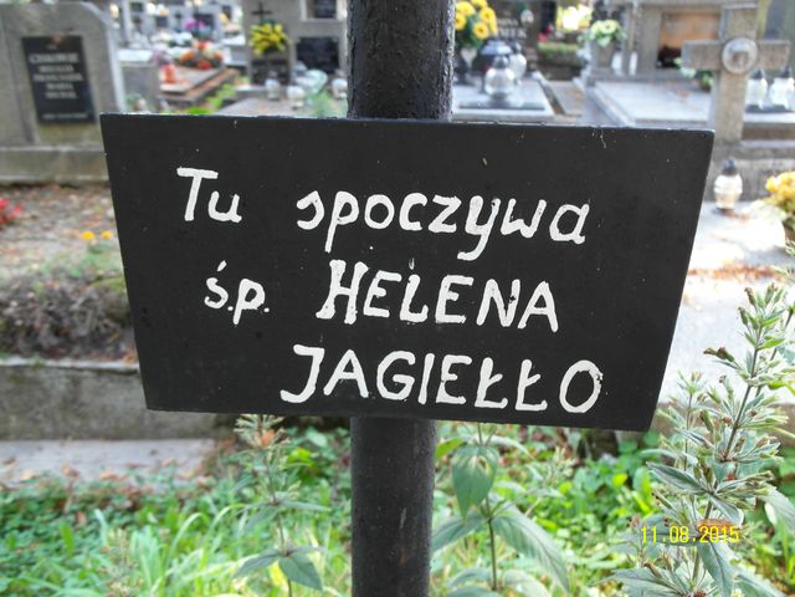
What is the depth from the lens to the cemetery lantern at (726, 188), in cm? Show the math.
Edges: (728, 158), (728, 212)
Real size parallel to the image plane ~ 26.6 cm
Size in the image = 212 - 158 = 54 px
Focal length ~ 690 px
Depth = focal length * real size / size in the image = 690 * 26.6 / 54 = 339.9 cm
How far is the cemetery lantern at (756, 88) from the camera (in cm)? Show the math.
Edges: (759, 69), (754, 110)
Real size parallel to the image plane ~ 26.8 cm
Size in the image = sqrt((759 - 754)**2 + (110 - 69)**2) = 41 px
Depth = focal length * real size / size in the image = 690 * 26.8 / 41 = 451.0 cm
